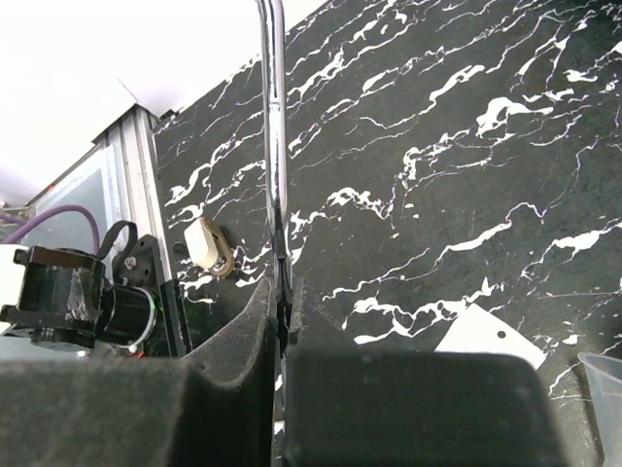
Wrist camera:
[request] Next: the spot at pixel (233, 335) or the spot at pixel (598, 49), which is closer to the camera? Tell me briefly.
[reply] The spot at pixel (233, 335) is the nearer one.
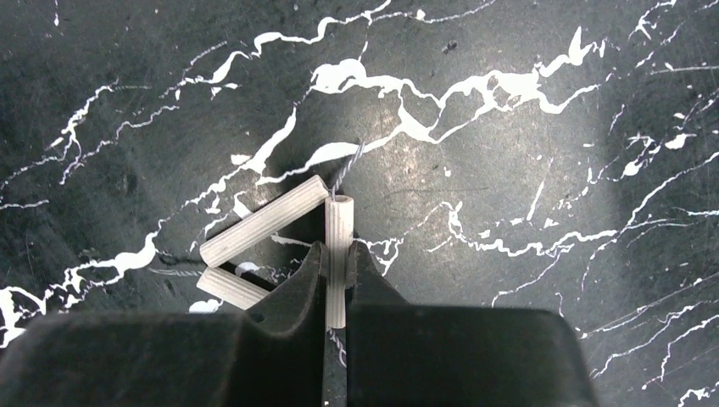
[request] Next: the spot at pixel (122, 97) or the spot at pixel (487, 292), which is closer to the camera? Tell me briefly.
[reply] The spot at pixel (122, 97) is the nearer one.
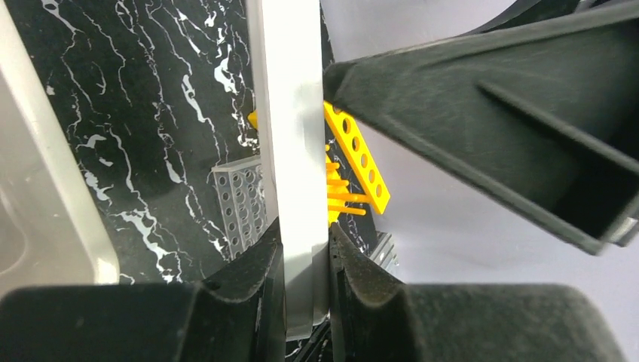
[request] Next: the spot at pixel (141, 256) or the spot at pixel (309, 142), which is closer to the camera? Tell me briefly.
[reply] The spot at pixel (309, 142) is the nearer one.
